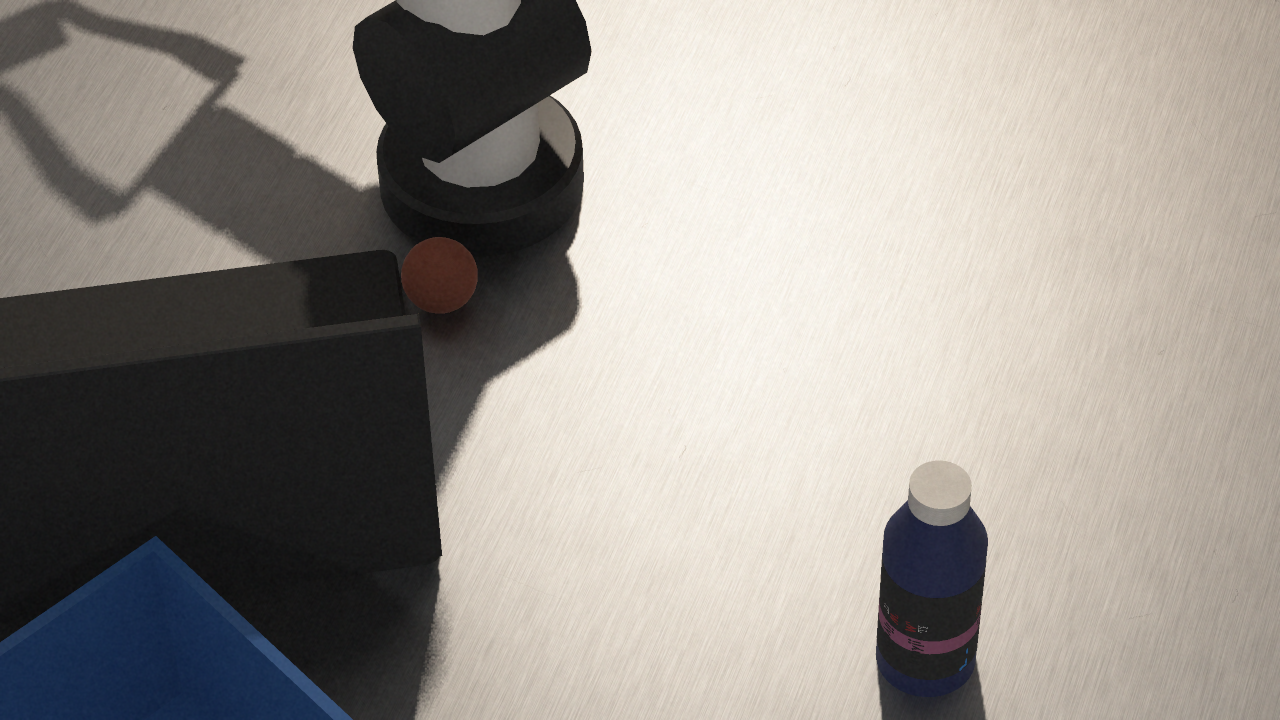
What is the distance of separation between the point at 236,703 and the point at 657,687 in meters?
0.215

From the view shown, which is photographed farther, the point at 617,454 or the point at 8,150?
the point at 8,150

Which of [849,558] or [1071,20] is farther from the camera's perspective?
[1071,20]

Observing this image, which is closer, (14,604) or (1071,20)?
(14,604)

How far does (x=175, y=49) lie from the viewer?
197.0 centimetres

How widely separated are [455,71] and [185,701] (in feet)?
1.213

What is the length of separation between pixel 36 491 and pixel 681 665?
0.338 meters

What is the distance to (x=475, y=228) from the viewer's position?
182.9 cm

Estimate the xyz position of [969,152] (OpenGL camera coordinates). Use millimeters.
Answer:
(193, 122, -1901)

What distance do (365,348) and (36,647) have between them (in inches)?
8.30

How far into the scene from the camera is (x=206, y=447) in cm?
158.7

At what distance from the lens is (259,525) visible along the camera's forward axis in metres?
1.649

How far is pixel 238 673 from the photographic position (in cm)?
156.6

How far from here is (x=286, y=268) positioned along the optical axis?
6.011ft

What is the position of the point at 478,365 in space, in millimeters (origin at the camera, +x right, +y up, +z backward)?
(-90, -3, -1798)

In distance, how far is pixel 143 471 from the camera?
159.5 cm

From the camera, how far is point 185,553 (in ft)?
5.442
